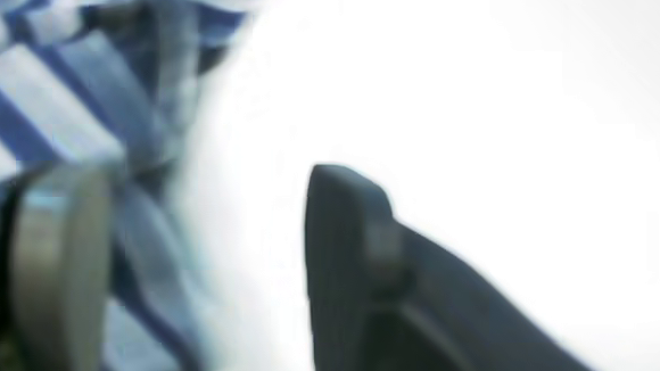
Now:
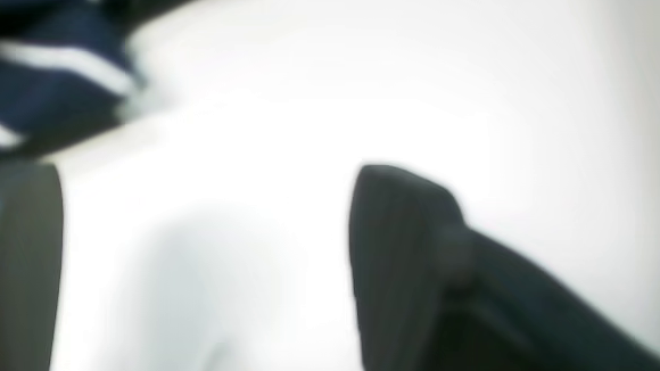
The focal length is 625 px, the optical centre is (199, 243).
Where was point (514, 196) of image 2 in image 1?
[574, 130]
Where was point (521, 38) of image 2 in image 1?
[592, 27]
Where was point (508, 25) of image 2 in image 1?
[582, 19]
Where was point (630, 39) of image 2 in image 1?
out of view
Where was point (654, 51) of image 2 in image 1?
out of view
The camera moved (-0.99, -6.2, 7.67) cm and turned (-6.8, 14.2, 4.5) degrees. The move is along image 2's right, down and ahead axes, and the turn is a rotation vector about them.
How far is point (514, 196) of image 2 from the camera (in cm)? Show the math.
Match in image 1: (574, 130)
Lens distortion: small
Without the rotation = (574, 130) rotated by (6.8, -14.2, -4.5) degrees = (383, 46)
Parallax in y = 46 - 196 = -150 px
Pixels from centre = 46 - 243 = -197 px
Depth = (focal length × move down - pixels from centre × move ahead) / parallax = (625 × (-6.2) - (-197) × 7.67) / (-150) = (-3875 - (-1510.99)) / (-150) = -2364.01 / (-150) = 15.8 cm
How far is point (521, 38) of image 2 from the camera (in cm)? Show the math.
Match in image 1: (592, 27)
Lens distortion: small
Without the rotation = (592, 27) rotated by (6.8, -14.2, -4.5) degrees = (396, -54)
Parallax in x = 396 - 521 = -125 px
Pixels from centre = 396 - 199 = 197 px
Depth = (focal length × move right - pixels from centre × move ahead) / parallax = (625 × (-0.99) - 197 × 7.67) / (-125) = (-618.75 - 1510.99) / (-125) = -2129.74 / (-125) = 17.0 cm
